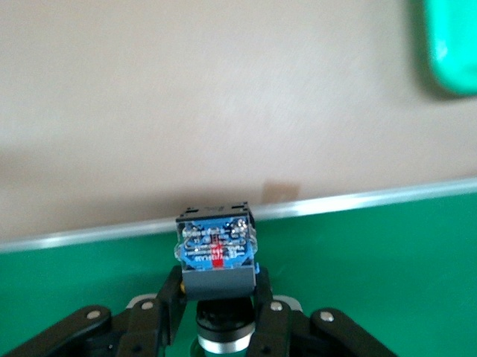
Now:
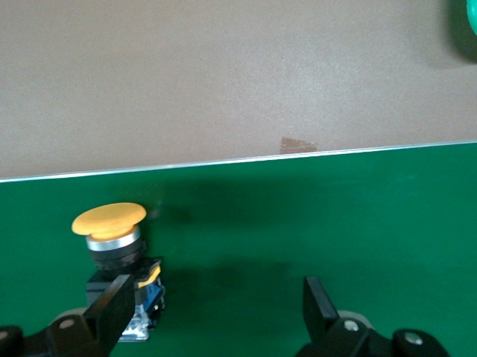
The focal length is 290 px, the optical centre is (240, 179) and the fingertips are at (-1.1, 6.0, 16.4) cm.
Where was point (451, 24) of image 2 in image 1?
[419, 64]
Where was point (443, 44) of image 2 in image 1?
[413, 84]
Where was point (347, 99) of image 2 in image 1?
[325, 141]
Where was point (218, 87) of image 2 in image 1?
[197, 133]
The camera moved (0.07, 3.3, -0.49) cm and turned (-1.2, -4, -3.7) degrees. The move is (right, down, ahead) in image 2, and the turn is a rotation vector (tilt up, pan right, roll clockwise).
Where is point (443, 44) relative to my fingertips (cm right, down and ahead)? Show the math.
In image 1: (413, 84)
Lens distortion: small
Corrected for the turn = (413, 84) rotated by (1.2, 4, 3.7) degrees = (449, 85)
Disparity in y = 85 - 44 = 41 px
Pixels from centre = 85 - 179 = -94 px
Depth = (focal length * move down - pixels from centre * move ahead) / disparity = (290 * 3.3 - (-94) * (-0.49)) / 41 = (957 - 46.06) / 41 = 910.94 / 41 = 22.2 cm
Right of the camera ≈ 15.8 cm
Down from the camera ≈ -10.6 cm
Offset = (right, down, depth) - fingertips = (15.8, -10.6, 22.2) - (-1.1, 6.0, 16.4) = (16.9, -16.6, 5.8) cm
Between the fingers? no
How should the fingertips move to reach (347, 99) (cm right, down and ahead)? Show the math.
In image 1: (325, 141)
Lens distortion: small
Corrected for the turn = (325, 141) rotated by (1.2, 4, 3.7) degrees = (350, 140)
Disparity in y = 140 - 99 = 41 px
Pixels from centre = 140 - 179 = -39 px
Depth = (focal length * move down - pixels from centre * move ahead) / disparity = (290 * 3.3 - (-39) * (-0.49)) / 41 = (957 - 19.11) / 41 = 937.89 / 41 = 22.9 cm
Right of the camera = (x - centre x) * depth / focal length = (347 - 240) * 22.9 / 290 = 8.4 cm
Down from the camera = (y - centre y) * depth / focal length = (99 - 179) * 22.9 / 290 = -6.3 cm
Offset = (right, down, depth) - fingertips = (8.4, -6.3, 22.9) - (-1.1, 6.0, 16.4) = (9.5, -12.3, 6.5) cm
Between the fingers? no
